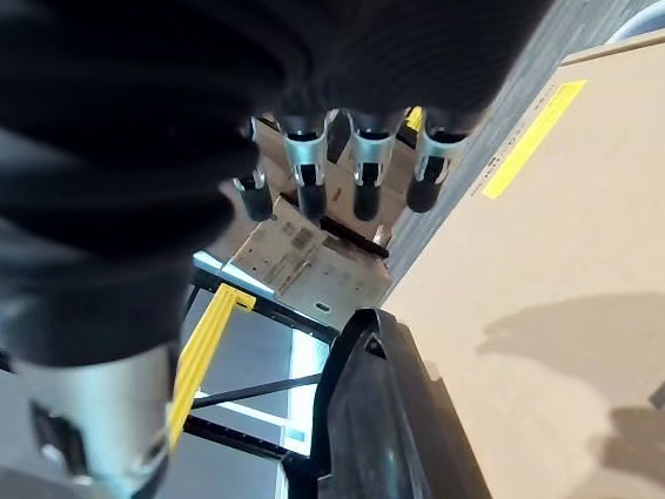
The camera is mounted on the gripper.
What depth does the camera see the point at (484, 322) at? 268 millimetres
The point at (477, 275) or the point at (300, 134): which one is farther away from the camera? the point at (477, 275)
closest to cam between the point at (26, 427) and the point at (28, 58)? the point at (28, 58)
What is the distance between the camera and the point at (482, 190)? 374 millimetres
